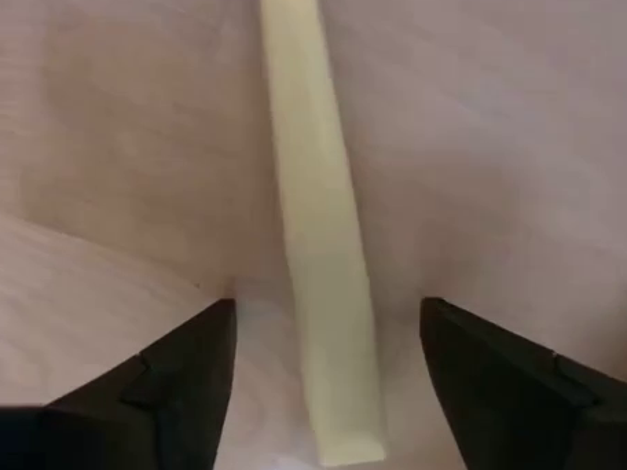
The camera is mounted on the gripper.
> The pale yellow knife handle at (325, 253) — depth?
0.103 meters
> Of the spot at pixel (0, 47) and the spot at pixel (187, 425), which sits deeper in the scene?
the spot at pixel (0, 47)
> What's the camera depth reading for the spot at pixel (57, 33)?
0.090 meters
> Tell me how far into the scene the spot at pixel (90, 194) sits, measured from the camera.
0.103 meters
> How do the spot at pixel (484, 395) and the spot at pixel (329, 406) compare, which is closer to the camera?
the spot at pixel (484, 395)
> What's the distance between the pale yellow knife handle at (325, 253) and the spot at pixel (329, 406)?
0.039 meters
